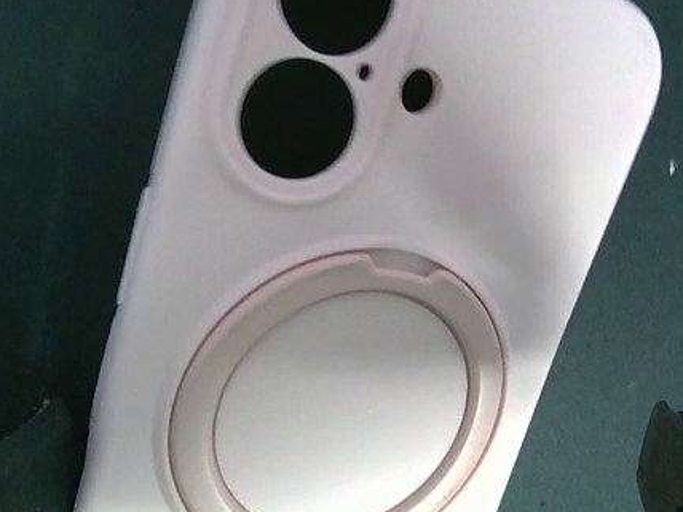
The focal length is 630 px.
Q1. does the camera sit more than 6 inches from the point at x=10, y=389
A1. no

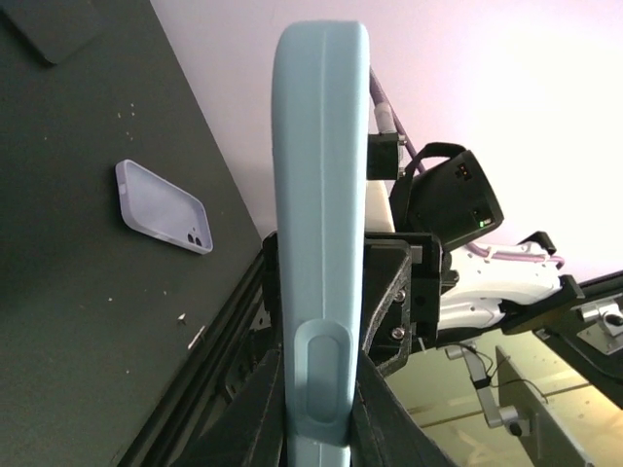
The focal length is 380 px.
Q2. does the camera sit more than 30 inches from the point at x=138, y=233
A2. no

